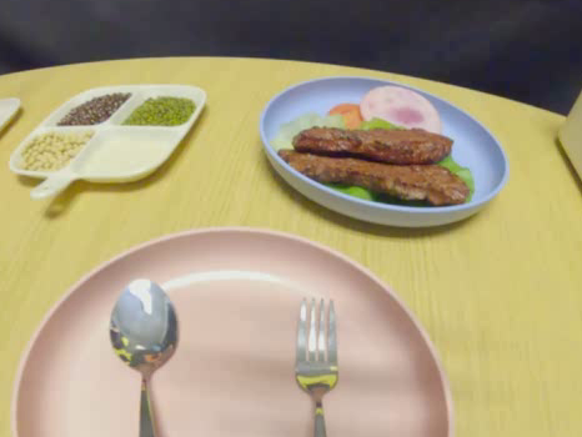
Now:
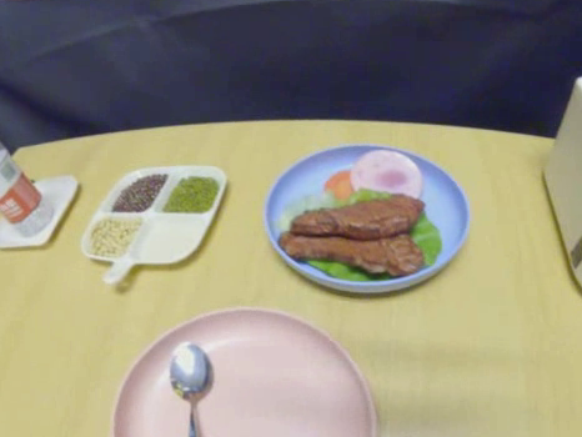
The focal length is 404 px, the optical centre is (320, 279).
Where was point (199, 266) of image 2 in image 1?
[162, 187]
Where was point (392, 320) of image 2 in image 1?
[425, 261]
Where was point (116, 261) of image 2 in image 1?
[52, 176]
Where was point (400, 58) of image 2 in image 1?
[405, 15]
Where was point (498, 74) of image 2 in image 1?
[502, 47]
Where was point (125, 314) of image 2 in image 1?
[55, 239]
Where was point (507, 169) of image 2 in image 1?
[520, 131]
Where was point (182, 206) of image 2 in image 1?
[148, 121]
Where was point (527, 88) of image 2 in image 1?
[527, 65]
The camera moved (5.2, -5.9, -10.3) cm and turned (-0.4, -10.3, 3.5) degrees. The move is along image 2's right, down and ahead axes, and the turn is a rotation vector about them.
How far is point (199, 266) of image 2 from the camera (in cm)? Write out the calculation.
In image 1: (162, 187)
Lens distortion: too large to triangulate
Depth ≈ 38.9 cm
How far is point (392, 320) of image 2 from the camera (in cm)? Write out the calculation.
In image 1: (425, 261)
Lens distortion: too large to triangulate
Depth ≈ 34.3 cm
